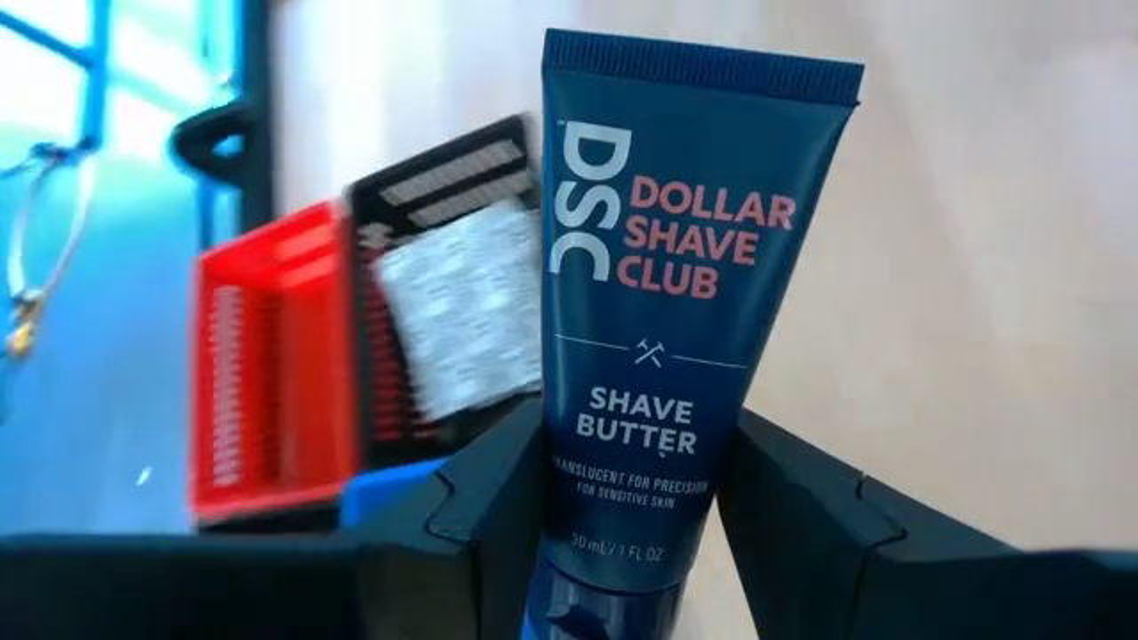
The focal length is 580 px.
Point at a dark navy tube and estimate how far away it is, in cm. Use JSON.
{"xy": [667, 304], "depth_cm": 8.2}
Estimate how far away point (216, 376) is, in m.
0.334
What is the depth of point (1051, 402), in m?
0.212
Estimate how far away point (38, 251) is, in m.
2.150
